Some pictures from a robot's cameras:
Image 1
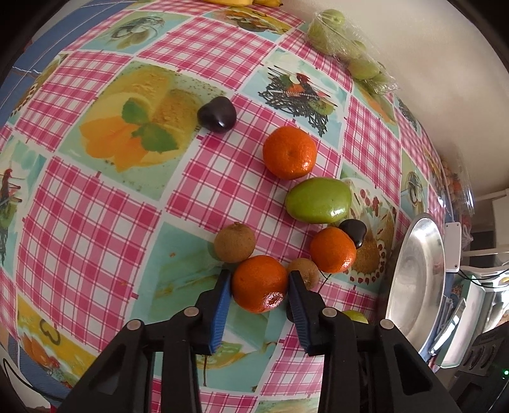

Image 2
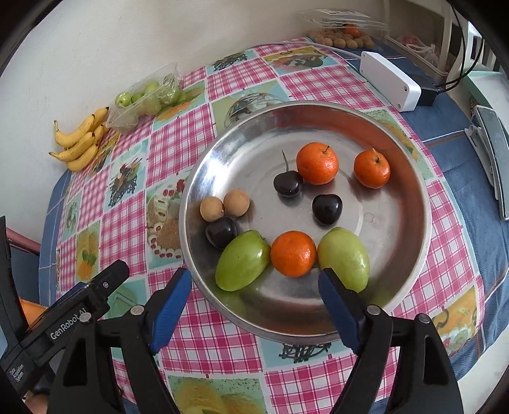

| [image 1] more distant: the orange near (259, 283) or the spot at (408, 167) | The spot at (408, 167) |
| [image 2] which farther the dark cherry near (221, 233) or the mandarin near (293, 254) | The dark cherry |
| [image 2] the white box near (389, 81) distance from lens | 172 millimeters |
